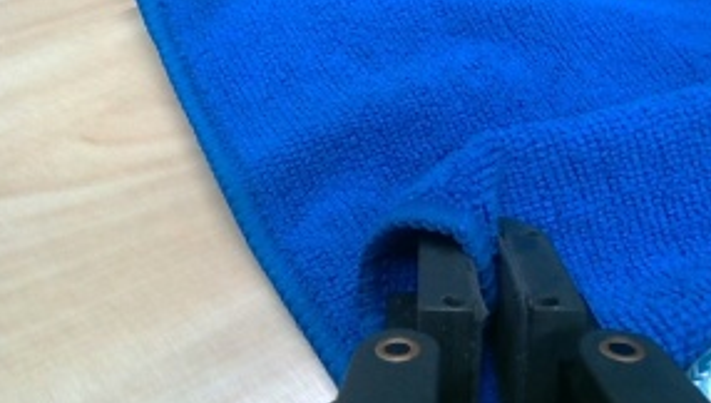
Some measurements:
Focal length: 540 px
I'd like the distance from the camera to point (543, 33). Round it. That's 0.14 meters.
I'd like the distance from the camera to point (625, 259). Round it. That's 0.10 meters.
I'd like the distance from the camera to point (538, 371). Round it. That's 0.07 meters.
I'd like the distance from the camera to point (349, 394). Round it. That's 0.06 meters.
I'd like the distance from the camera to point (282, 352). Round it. That's 0.11 meters.
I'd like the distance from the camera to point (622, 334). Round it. That's 0.07 meters.
